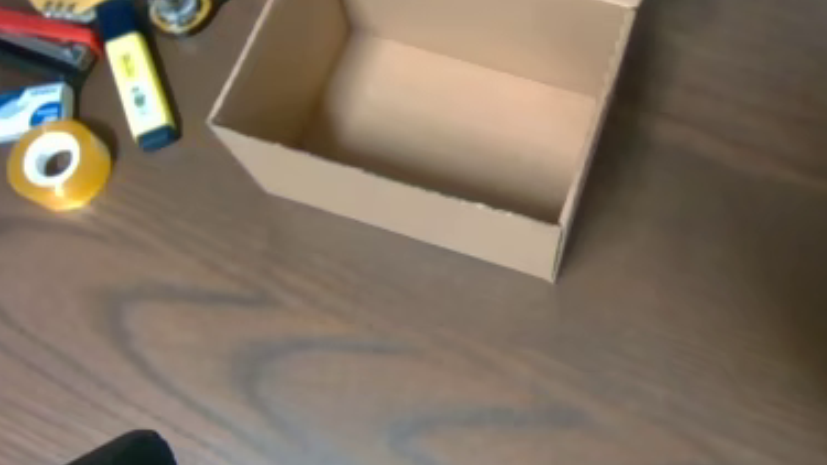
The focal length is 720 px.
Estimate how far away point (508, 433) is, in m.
0.408
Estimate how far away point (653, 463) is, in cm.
40.1
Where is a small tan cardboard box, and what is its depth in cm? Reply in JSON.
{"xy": [409, 115], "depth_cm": 47.3}
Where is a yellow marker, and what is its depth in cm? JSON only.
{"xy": [120, 27], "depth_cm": 47.9}
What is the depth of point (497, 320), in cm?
42.9
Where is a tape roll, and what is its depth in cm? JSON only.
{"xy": [60, 159], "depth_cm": 45.5}
